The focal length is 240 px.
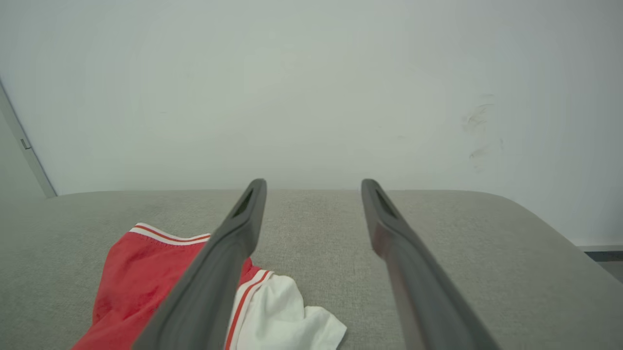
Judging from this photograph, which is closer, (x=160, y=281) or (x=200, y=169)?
(x=160, y=281)

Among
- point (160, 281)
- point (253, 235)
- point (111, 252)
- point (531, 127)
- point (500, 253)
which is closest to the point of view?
point (253, 235)

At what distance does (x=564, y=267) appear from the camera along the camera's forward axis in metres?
0.28

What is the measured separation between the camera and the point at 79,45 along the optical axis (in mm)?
615

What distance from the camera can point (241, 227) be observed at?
82 millimetres

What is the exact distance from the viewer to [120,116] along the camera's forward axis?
68.1 centimetres

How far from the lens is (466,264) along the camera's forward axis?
0.29 metres

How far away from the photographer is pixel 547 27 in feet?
1.62

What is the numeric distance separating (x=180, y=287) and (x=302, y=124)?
1.937 ft

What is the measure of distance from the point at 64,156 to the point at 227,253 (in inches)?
41.87

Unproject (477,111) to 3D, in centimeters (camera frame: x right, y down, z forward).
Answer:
(40.8, -15.1, 57.3)

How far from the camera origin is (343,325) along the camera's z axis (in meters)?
0.22

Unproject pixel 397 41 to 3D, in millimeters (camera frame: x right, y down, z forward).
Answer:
(197, -303, 537)

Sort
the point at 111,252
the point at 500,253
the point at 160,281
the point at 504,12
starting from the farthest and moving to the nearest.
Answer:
1. the point at 504,12
2. the point at 500,253
3. the point at 111,252
4. the point at 160,281

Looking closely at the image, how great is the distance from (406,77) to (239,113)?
1.425 feet

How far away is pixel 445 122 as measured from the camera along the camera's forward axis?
591 mm

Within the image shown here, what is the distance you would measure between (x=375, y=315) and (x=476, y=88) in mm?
575

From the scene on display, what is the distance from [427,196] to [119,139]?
86.6 cm

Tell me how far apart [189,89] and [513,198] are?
94.1cm

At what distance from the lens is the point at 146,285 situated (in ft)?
0.69

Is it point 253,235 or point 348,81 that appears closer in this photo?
point 253,235

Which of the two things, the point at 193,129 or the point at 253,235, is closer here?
the point at 253,235

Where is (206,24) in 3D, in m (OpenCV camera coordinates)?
(-0.256, -0.364, 0.566)
